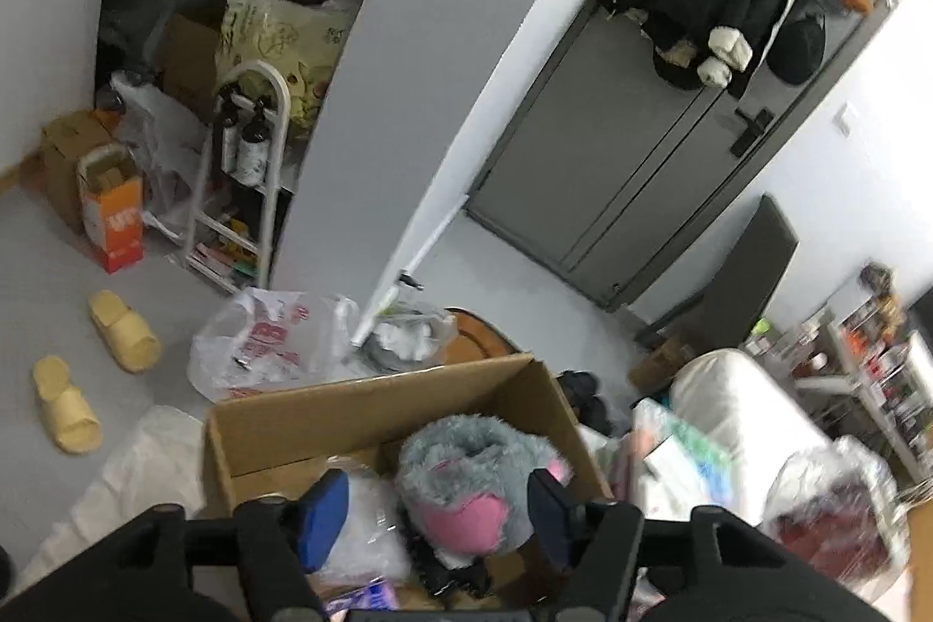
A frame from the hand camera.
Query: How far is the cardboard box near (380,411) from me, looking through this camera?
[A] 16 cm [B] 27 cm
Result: [B] 27 cm
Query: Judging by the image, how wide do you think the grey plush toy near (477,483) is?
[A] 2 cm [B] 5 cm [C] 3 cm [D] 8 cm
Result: [D] 8 cm
